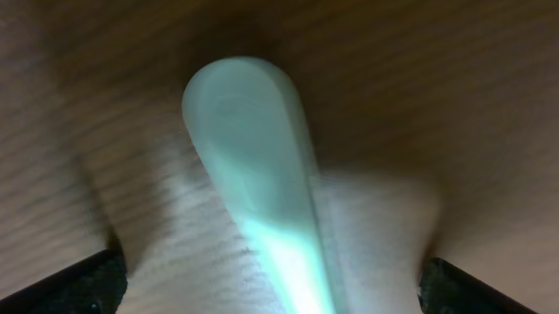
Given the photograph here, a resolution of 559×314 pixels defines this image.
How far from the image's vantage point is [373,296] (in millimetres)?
100

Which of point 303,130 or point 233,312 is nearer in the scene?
point 303,130

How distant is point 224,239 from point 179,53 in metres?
0.050

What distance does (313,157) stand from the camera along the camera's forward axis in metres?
0.078

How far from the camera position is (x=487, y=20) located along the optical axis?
0.065m

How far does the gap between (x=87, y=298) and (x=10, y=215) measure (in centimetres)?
3.3

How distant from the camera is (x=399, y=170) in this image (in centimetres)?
8.0

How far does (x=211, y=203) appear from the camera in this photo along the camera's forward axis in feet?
0.274

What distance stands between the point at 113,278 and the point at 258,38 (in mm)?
78

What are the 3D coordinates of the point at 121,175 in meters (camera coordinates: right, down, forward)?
(-0.040, 0.005, 0.079)

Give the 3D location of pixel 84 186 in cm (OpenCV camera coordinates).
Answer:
(-5.0, 0.8, 8.0)

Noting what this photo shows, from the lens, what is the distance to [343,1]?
6.3 cm

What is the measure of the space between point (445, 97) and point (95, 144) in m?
0.081

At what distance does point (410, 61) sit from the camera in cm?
6.9

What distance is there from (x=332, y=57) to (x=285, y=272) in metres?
0.061

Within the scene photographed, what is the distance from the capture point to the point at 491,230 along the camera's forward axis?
0.089m

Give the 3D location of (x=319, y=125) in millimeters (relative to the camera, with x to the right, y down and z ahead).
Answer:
(9, -7, 75)

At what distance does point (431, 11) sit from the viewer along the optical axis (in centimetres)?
6.4

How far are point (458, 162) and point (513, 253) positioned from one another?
0.038 m

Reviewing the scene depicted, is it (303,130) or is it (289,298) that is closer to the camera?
(303,130)
